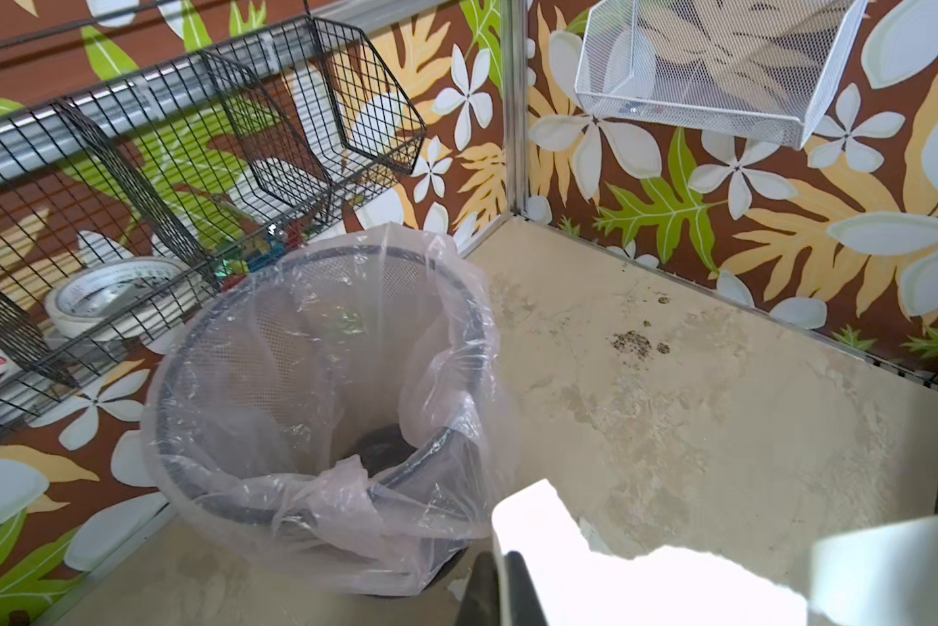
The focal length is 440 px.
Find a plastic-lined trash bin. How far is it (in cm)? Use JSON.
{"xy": [331, 427], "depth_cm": 47.6}
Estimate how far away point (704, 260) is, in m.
0.759
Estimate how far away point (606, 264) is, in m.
0.779
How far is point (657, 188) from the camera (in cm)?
73.5
